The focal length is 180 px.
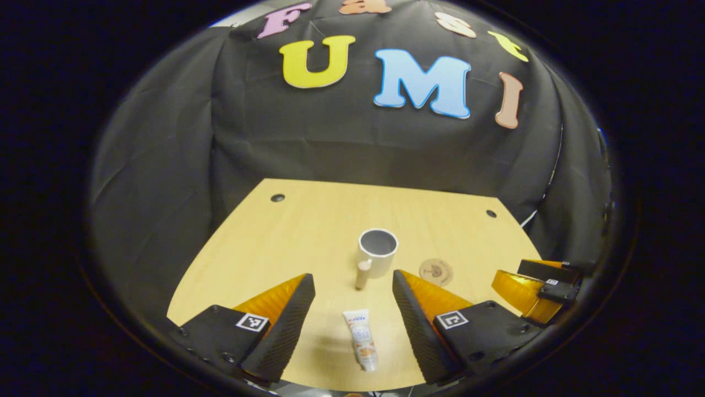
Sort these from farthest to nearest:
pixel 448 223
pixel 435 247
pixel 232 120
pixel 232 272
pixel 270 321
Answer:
1. pixel 232 120
2. pixel 448 223
3. pixel 435 247
4. pixel 232 272
5. pixel 270 321

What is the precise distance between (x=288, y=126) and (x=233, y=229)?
1.964 feet

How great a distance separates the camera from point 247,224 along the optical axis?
0.52 meters

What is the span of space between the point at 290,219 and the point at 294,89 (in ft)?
2.30

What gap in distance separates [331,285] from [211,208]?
1013mm

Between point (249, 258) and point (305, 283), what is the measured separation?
0.37m

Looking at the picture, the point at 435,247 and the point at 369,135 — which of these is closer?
the point at 435,247

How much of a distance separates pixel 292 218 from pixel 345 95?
0.64 meters

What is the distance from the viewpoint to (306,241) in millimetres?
482

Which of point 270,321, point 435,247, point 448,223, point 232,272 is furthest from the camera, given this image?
point 448,223

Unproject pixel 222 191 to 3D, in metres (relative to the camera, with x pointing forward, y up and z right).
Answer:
(0.923, 0.070, -0.860)

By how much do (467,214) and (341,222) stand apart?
525 millimetres

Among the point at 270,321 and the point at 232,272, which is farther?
the point at 232,272

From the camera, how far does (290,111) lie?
71.6 cm

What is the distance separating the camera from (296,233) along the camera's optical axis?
0.51 m

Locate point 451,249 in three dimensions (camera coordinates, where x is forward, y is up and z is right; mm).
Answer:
(469, -176, 312)

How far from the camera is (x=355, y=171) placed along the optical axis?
32.43 inches

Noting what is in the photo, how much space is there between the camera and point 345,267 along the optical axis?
16.08 inches

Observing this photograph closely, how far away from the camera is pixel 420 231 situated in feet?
1.79

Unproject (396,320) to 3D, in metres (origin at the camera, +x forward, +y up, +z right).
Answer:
(0.276, -0.287, 0.093)

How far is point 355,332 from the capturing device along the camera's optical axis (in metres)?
0.24

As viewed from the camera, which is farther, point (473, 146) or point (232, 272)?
point (473, 146)

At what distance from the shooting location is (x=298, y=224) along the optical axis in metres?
0.55
